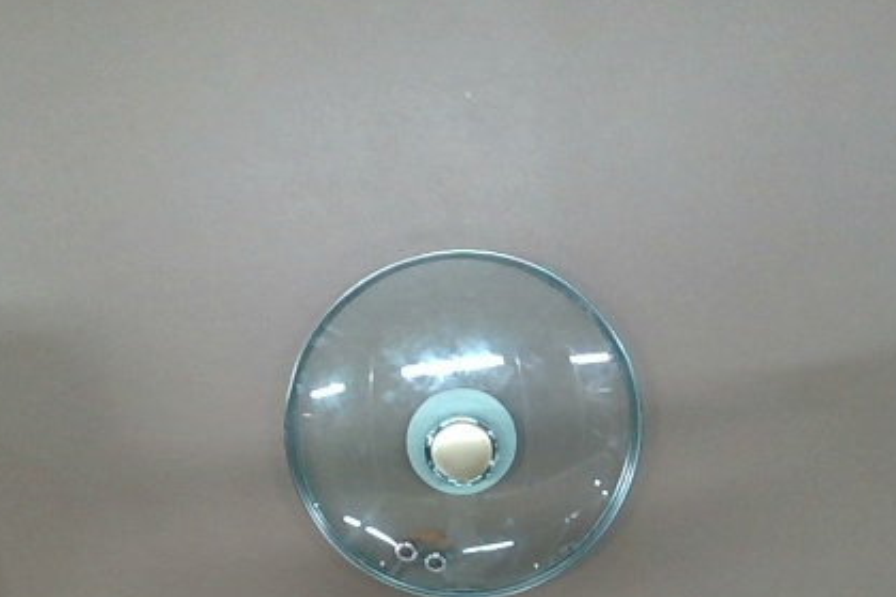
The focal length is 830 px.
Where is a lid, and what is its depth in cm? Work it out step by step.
Position in the image: (464, 406)
Edges: (286, 425), (641, 425)
Span in pixels = 641 − 286 = 355 px
Actual span ≈ 23.5 cm
Distance from the camera = focal length × actual span / span in pixels = 830 × 23.5 / 355 = 54.9 cm
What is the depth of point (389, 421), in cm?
55.5
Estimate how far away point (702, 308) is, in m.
0.531
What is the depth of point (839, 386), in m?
0.536
